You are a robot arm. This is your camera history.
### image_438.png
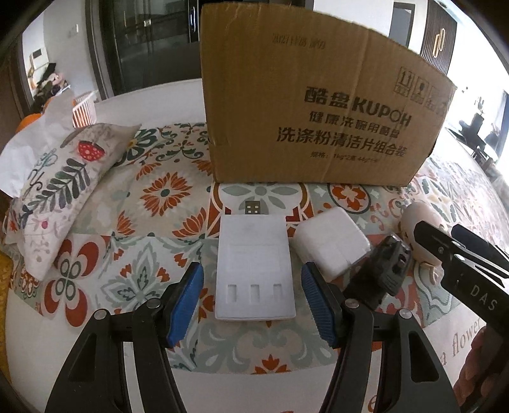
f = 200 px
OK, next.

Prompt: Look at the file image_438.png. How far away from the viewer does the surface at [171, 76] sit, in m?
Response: 0.438 m

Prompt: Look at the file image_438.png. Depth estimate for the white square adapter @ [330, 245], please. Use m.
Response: 0.116 m

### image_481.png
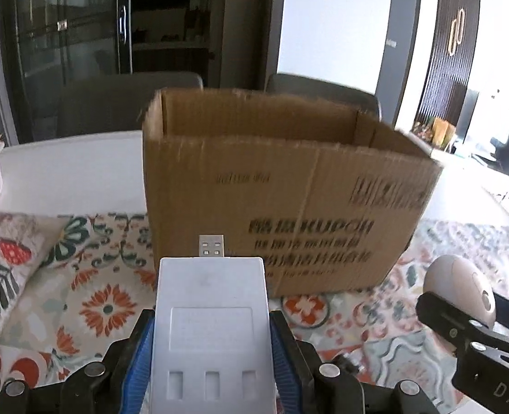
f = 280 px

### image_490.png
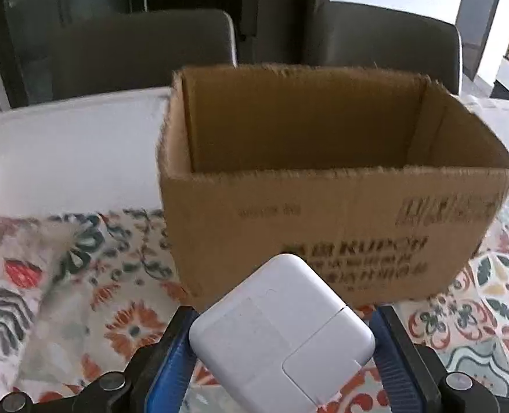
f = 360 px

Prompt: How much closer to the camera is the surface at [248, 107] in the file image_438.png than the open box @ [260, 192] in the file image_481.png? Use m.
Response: 0.058 m

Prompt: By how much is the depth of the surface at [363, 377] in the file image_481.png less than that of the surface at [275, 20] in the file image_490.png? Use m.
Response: 1.253 m

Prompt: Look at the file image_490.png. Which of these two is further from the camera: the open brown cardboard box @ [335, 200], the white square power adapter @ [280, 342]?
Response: the open brown cardboard box

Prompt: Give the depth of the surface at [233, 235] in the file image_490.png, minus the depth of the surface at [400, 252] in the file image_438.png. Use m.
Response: 0.106 m

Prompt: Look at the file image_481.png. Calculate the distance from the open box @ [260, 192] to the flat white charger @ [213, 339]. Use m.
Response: 0.097 m

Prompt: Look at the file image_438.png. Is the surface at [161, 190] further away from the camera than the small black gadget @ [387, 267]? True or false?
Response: true

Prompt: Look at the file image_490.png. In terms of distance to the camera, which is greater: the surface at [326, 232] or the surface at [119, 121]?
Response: the surface at [119, 121]

